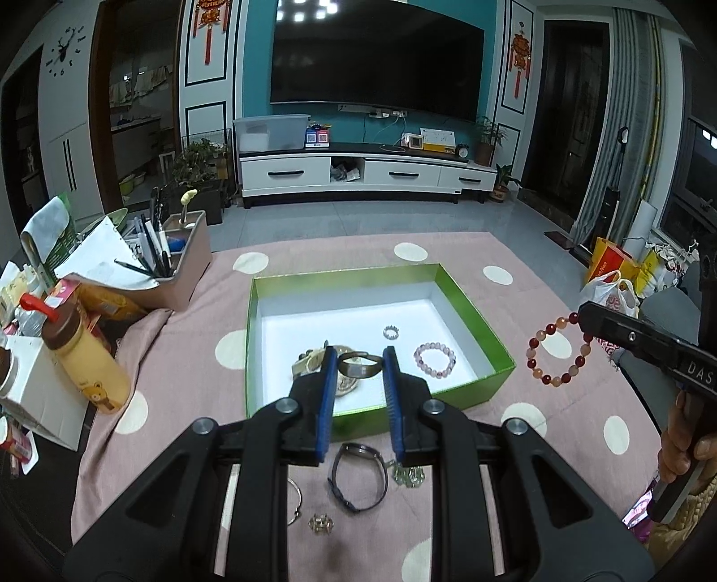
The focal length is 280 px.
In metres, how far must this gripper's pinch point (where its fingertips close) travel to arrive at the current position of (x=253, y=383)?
0.169

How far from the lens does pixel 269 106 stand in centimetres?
161.5

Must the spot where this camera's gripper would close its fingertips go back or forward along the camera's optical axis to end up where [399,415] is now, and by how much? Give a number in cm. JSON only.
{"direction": "back", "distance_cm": 5.3}

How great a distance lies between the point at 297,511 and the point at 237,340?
9.46 inches

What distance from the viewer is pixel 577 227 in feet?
5.905

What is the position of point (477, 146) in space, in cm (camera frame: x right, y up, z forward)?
(106.8, 123.7, 208.5)

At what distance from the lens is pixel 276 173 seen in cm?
165.2

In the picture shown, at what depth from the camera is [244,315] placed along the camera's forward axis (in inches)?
15.31

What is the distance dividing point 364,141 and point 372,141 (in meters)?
0.065

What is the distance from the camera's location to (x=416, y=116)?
189.1cm

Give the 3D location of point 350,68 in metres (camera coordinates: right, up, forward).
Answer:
(-0.059, 1.540, 1.522)

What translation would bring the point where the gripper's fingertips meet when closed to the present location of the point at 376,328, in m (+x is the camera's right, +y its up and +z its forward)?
(0.026, -0.029, 0.259)

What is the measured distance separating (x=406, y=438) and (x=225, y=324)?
0.369m

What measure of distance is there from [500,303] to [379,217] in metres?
1.395

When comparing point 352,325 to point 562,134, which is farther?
point 562,134

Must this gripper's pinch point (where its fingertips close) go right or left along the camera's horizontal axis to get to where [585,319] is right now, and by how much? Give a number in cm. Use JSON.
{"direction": "right", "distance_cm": 14.4}

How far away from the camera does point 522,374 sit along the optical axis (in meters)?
0.331

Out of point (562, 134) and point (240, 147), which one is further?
point (562, 134)

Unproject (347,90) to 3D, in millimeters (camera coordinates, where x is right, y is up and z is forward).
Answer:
(-79, 1395, 1627)

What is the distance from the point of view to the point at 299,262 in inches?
20.04

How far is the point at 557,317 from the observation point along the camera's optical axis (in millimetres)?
436

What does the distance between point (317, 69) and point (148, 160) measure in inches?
100.02

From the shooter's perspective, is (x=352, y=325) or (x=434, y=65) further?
(x=434, y=65)

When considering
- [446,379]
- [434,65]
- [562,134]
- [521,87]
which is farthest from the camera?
[562,134]

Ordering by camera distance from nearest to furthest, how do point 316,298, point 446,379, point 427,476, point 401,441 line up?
point 401,441 → point 427,476 → point 446,379 → point 316,298

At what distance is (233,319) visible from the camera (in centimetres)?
38.2

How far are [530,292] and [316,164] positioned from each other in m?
1.574
